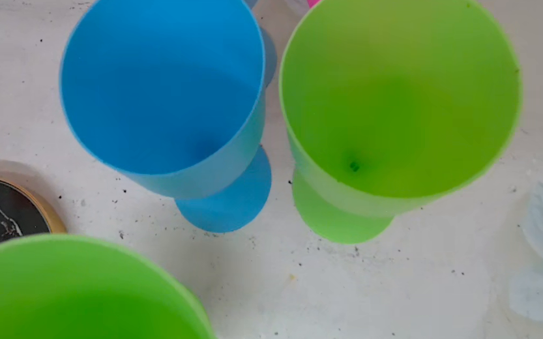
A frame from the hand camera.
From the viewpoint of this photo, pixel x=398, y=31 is 7.7 in away.
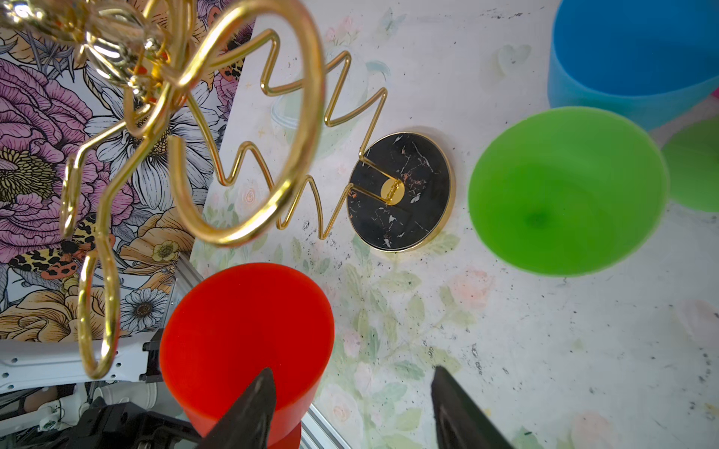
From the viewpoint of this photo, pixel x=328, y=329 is 5.5 in away.
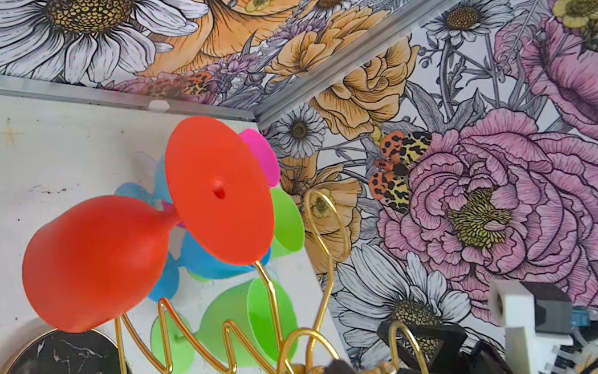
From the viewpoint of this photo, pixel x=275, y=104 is 37.0 in away.
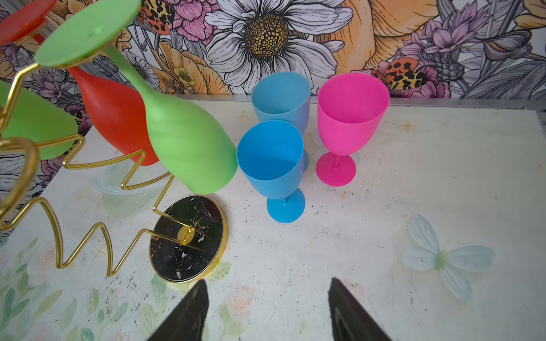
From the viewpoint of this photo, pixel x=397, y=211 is 12.7 in away.
